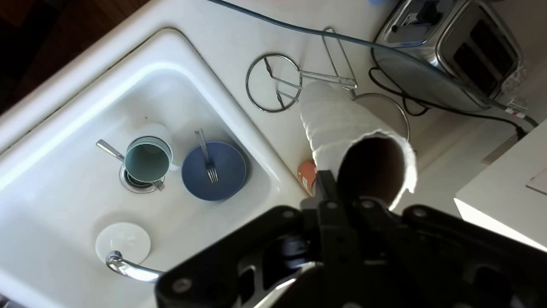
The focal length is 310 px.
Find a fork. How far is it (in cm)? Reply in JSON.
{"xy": [210, 164], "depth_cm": 85.1}
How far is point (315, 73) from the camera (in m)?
0.705
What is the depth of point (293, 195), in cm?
77.5
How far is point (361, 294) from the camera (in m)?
0.073
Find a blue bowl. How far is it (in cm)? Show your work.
Location: (211, 191)
Edges: (181, 171), (246, 171)
Apparent size = 246 - 181 = 65 px
Physical size ≈ 16.9 cm
Distance from the camera = focal length · physical size / apparent size = 310 · 16.9 / 65 = 80.6 cm
